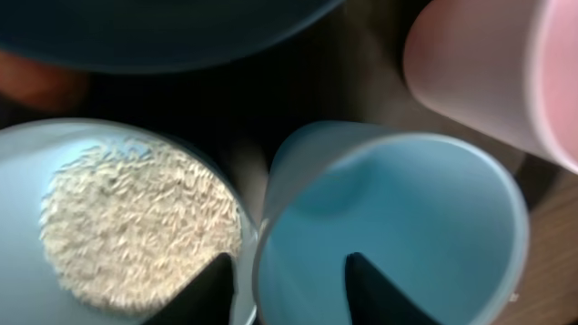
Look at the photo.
What's the depth to the blue cup seen at (407, 218)?
Answer:
12.2 cm
For this image, determine the depth of the spot at pixel (499, 233).
Answer:
8.5 cm
I'm checking: the spot at pixel (130, 299) further than 8.6 cm from the camera?
Answer:
Yes
Could you estimate how far the spot at pixel (228, 298) is from the camera?
Answer:
8.7 cm
Depth estimate for the spot at pixel (24, 251), please.
Answer:
12.7 cm
